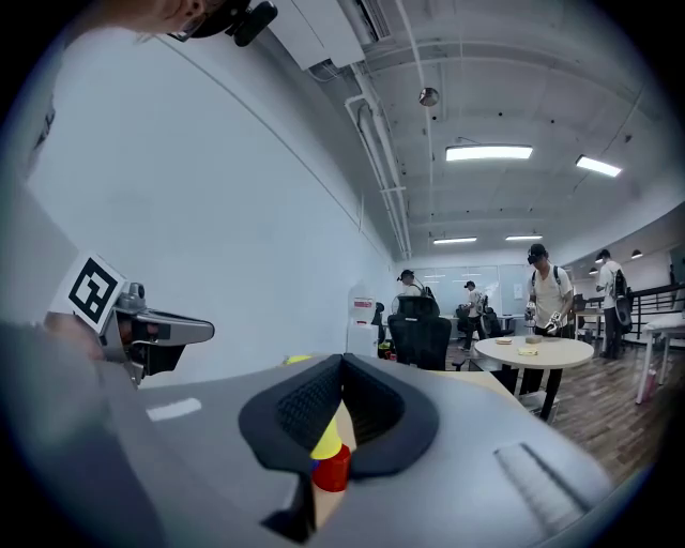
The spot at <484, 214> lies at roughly 3.64m from the camera.
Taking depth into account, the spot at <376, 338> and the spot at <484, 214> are 4.89m apart.
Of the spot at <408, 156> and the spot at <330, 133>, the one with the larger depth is the spot at <408, 156>.
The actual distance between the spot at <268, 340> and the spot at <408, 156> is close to 3.43m.
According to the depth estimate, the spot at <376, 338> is 1.73m from the camera.
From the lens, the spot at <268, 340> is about 0.81m away.
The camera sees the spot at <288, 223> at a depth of 1.01m.
